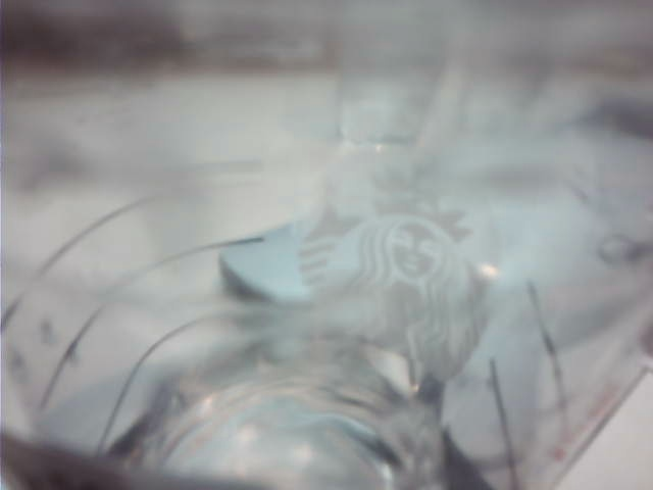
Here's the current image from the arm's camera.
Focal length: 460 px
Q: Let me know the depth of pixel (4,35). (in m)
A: Estimated at 0.302 m.
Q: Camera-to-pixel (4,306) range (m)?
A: That's 0.186 m.
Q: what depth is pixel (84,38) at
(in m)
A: I'd estimate 0.336 m.
